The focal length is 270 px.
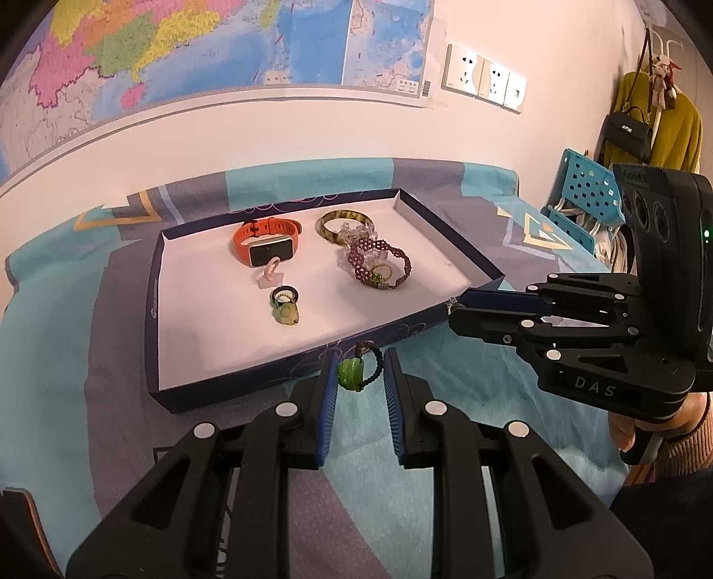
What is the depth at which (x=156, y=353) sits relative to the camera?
144 mm

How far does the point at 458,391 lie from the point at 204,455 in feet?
0.566

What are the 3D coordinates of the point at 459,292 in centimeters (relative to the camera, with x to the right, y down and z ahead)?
(9.9, 0.5, 25.7)

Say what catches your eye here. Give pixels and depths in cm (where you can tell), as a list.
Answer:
- green stone ring (350,373)
- blue perforated crate (584,196): 61.2 cm
- yellow coat (669,129)
- dark blue tray (250,381): 14.9 cm

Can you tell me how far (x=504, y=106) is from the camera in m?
0.420

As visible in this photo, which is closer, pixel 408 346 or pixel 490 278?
pixel 408 346

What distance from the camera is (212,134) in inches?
10.66

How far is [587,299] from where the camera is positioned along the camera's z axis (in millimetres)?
128

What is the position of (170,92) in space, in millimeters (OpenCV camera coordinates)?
(-225, -231, 204)

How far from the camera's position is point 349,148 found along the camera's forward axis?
1.226 ft

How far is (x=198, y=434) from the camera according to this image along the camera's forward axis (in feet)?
0.204

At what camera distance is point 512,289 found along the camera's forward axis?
0.274 m

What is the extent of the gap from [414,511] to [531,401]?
0.418 ft

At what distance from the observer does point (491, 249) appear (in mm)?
317

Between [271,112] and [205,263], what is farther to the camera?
[271,112]

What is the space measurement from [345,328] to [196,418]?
12.9 cm

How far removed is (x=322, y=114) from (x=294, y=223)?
176mm

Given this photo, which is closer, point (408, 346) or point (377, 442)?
point (377, 442)
